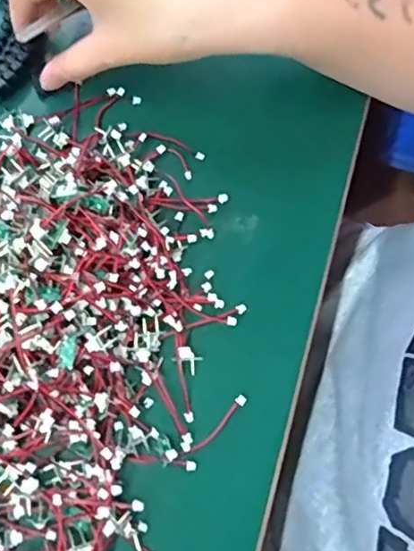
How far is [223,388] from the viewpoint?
0.33 m

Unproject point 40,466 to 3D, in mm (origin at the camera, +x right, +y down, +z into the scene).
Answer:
(-89, 99, 306)

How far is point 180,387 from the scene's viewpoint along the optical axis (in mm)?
324

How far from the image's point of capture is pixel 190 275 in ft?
1.08

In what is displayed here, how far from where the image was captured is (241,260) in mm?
340

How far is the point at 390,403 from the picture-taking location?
12.19 inches

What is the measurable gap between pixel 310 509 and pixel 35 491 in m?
0.20

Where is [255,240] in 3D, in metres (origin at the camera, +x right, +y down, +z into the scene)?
(0.027, -0.022, 0.342)

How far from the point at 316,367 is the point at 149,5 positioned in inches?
12.27

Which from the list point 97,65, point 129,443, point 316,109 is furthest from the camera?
point 316,109

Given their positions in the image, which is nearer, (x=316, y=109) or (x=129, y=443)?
(x=129, y=443)

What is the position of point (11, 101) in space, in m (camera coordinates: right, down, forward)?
(-0.119, -0.106, 0.323)

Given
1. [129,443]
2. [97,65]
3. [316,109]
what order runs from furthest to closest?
1. [316,109]
2. [129,443]
3. [97,65]

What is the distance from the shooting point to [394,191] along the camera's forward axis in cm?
100.5

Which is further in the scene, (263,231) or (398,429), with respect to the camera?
(263,231)

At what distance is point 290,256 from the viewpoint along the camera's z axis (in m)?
0.35

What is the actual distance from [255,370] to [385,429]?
0.07 meters

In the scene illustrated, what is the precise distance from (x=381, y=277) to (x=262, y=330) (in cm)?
13.0

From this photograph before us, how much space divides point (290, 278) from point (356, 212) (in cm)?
77.7

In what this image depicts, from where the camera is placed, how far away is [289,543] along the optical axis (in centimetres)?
42.5

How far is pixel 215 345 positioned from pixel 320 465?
0.14m

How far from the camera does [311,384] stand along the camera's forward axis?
465mm

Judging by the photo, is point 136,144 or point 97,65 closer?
point 97,65
